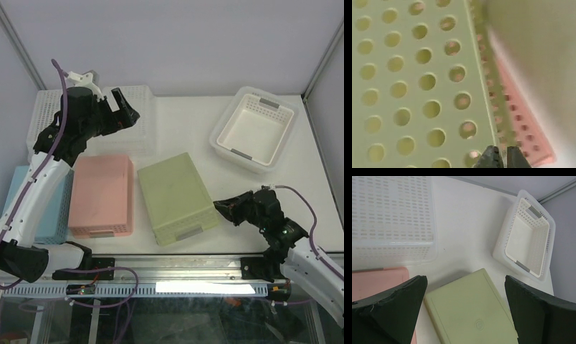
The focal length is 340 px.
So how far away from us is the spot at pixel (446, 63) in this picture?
about 0.180 m
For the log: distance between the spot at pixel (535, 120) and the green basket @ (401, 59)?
about 0.259 m
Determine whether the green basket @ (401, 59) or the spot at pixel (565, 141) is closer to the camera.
the green basket @ (401, 59)
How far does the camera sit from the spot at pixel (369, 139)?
about 0.173 m
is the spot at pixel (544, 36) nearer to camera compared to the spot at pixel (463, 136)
no
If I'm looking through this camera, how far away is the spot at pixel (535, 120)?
about 0.408 m
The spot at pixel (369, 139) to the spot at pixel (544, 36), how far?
about 0.164 m
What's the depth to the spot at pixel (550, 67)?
about 0.292 m
